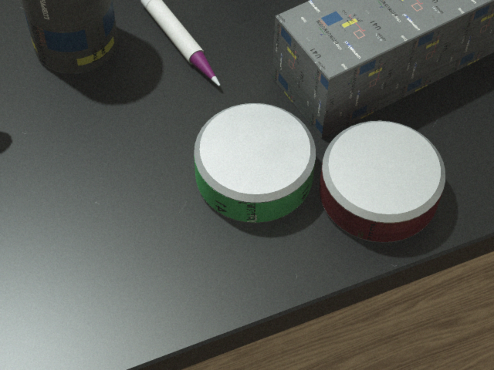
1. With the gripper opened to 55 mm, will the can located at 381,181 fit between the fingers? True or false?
false
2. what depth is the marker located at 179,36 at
743 mm
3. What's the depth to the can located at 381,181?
644 mm
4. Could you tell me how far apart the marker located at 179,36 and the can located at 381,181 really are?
209 mm
